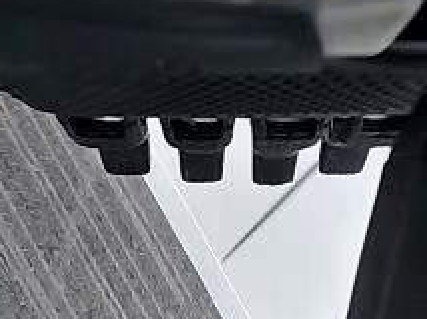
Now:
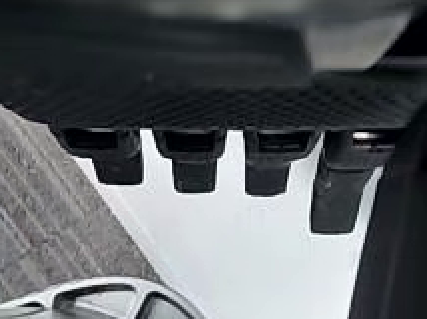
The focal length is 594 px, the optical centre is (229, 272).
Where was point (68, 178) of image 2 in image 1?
[173, 262]
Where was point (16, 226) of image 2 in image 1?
[119, 304]
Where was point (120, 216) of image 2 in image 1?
[218, 304]
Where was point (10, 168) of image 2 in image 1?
[120, 248]
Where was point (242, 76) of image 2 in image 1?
on the gripper
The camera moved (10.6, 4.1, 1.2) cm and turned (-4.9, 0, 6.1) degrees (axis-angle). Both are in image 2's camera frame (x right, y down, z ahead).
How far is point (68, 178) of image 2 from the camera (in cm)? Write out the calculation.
In image 1: (173, 262)
Lens distortion: small
With the camera's turn undone = (173, 262) rotated by (4.9, 0, -6.1) degrees = (169, 217)
Disparity in x = 169 - 68 = 101 px
Pixels from centre = 169 - 229 = -60 px
Depth = (focal length * move right - pixels from centre * move ahead) / disparity = (594 * 10.6 - (-60) * 1.2) / 101 = (6296.4 - (-72)) / 101 = 6368.4 / 101 = 63.1 cm
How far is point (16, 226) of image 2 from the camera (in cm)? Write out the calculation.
In image 1: (119, 304)
Lens distortion: small
With the camera's turn undone = (119, 304) rotated by (4.9, 0, -6.1) degrees = (121, 265)
Disparity in x = 121 - 16 = 105 px
Pixels from centre = 121 - 229 = -108 px
Depth = (focal length * move right - pixels from centre * move ahead) / disparity = (594 * 10.6 - (-108) * 1.2) / 105 = (6296.4 - (-129.6)) / 105 = 6426 / 105 = 61.2 cm
